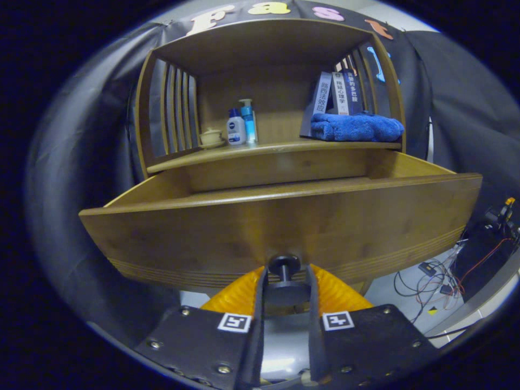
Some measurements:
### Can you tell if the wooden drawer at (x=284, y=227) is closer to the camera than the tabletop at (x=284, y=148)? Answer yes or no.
Yes.

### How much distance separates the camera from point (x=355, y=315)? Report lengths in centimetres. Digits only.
5.4

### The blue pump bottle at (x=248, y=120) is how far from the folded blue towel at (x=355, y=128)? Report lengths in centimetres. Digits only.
38.0

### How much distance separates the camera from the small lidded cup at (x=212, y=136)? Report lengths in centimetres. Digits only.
53.9

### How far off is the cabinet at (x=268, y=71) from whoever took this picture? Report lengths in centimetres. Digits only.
52.2

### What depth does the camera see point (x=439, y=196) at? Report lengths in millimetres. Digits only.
104

